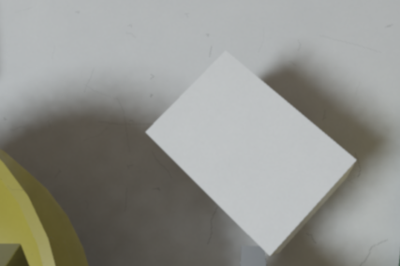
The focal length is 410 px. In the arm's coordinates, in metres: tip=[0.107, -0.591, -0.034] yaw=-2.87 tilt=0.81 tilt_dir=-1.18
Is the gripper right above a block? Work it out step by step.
Block: at (252, 152)
Where the gripper would land, going straight down: (157, 261)
Gap right in the picture ≈ 0.042 m
Gap up in the picture ≈ 0.034 m
Picture right, in the arm's axes = (cos(yaw), sin(yaw)) = (cos(-2.87), sin(-2.87)) = (-0.963, -0.268)
Picture up, in the arm's axes = (-sin(yaw), cos(yaw)) = (0.268, -0.963)
Move = gap right · picture right + gap up · picture up = 0.042 · (-0.963, -0.268) + 0.034 · (0.268, -0.963) = (-0.031, -0.044) m
Goal = tip + move = (0.107, -0.591) + (-0.031, -0.044) = (0.076, -0.635) m
Length of the move = √((-0.031)² + (-0.044)²) = 0.054 m
Lined up (within 0.02 m)? 0.054 ≥ 0.02, so no
